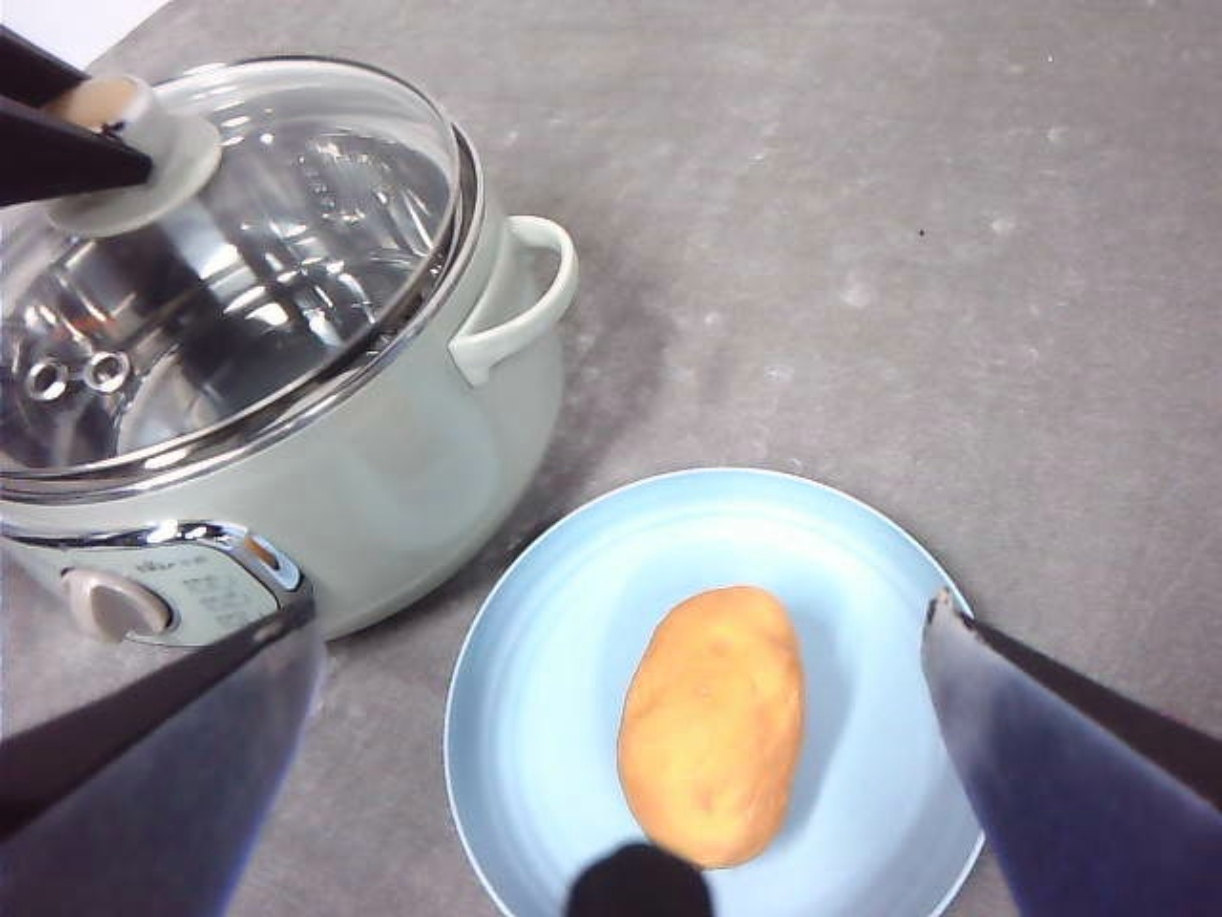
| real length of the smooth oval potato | 3.5 in |
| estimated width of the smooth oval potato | 2.4 in |
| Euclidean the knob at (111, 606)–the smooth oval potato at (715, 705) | 8.5 in |
